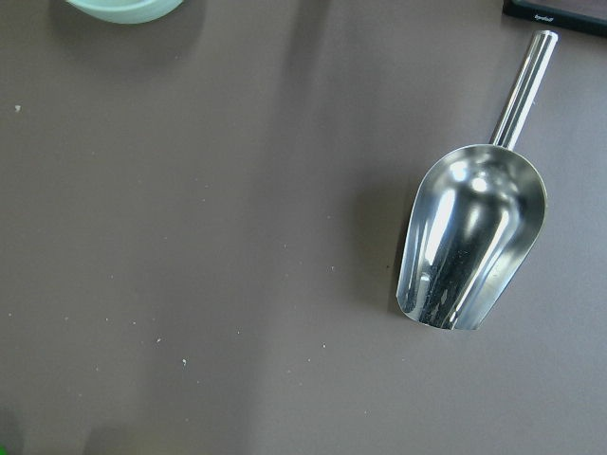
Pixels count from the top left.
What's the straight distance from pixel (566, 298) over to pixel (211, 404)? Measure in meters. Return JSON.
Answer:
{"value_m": 0.304}
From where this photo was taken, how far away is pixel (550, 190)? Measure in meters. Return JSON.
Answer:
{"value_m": 0.372}
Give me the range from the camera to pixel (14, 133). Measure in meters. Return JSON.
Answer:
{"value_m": 0.369}
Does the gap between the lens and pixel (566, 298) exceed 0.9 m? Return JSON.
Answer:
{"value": false}
